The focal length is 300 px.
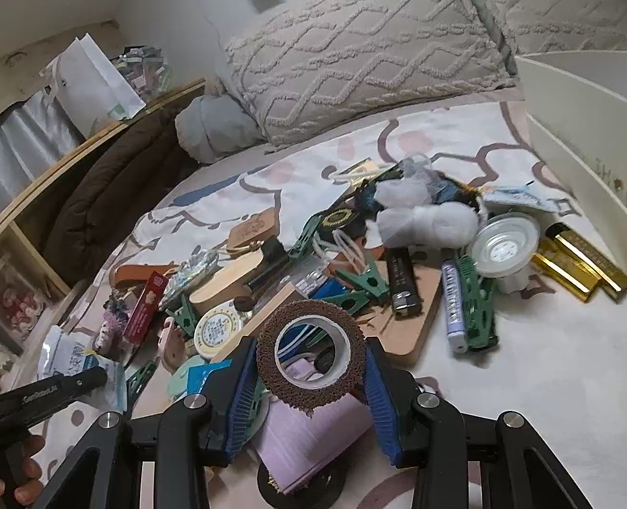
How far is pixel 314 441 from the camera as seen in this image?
0.13 meters

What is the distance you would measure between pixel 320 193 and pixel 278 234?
3.17 inches

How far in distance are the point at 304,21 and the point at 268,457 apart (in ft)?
2.72

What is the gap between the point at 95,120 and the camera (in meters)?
0.71

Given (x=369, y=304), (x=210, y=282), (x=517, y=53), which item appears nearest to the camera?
(x=369, y=304)

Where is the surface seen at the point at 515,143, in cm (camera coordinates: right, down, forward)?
(24.9, -14.0, 28.6)

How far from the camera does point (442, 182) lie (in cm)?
21.6

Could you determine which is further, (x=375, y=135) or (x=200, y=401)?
(x=375, y=135)

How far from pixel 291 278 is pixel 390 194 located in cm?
10.8

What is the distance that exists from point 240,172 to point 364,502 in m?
0.72

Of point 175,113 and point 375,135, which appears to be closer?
point 375,135

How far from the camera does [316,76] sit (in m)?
0.62

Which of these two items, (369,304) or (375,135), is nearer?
(369,304)

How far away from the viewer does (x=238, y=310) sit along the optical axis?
0.797ft

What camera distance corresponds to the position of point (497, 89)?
50.6 centimetres

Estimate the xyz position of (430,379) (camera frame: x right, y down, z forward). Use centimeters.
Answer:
(6.8, 7.2, 15.2)

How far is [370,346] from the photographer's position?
4.19 inches

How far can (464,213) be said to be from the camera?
17.4 centimetres

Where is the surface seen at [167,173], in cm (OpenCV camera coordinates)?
(-46.0, -26.0, 83.6)

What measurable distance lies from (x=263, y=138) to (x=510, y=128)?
714 millimetres

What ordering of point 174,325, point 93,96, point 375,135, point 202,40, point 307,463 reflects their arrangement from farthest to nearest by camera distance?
1. point 202,40
2. point 93,96
3. point 375,135
4. point 174,325
5. point 307,463

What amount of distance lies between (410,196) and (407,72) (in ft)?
1.81

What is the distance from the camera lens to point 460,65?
1.722ft
